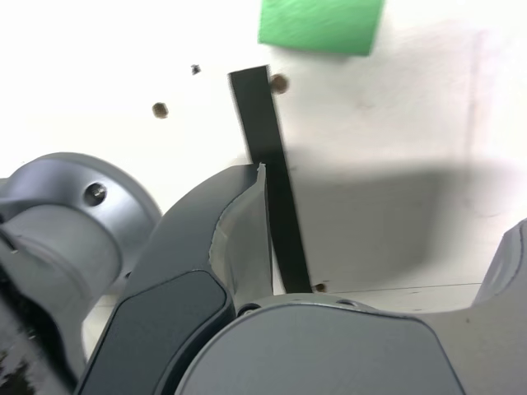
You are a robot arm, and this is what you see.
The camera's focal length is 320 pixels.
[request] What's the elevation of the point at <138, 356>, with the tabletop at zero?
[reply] It's 12.8 centimeters up.
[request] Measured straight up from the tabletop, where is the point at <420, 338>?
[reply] Its height is 12.5 centimeters.
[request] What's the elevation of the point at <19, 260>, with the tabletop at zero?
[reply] Its height is 7.1 centimeters.
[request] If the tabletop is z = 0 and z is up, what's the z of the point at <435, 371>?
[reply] It's 13.1 centimeters up.
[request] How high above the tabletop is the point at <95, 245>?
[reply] Its height is 3.4 centimeters.
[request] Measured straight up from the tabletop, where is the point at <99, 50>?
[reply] It's 0.0 centimeters up.
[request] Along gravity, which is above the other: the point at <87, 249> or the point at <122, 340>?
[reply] The point at <122, 340> is higher.
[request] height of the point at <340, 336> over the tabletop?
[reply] It's 12.5 centimeters up.
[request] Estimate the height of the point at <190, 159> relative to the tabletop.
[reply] Its height is 0.0 centimeters.
